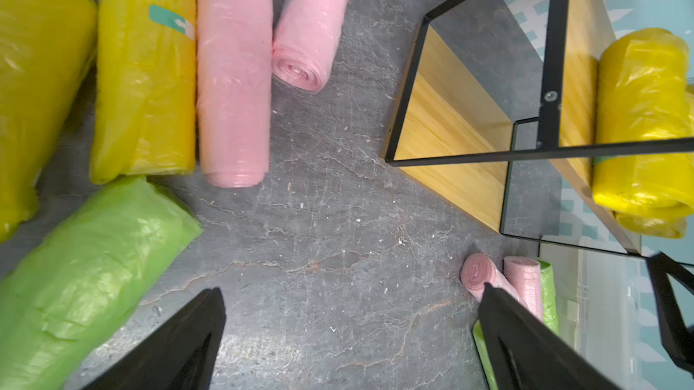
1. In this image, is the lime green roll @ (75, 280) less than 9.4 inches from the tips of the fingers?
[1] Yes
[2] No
[1] Yes
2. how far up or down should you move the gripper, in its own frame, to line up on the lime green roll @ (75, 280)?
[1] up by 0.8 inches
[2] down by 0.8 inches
[2] down by 0.8 inches
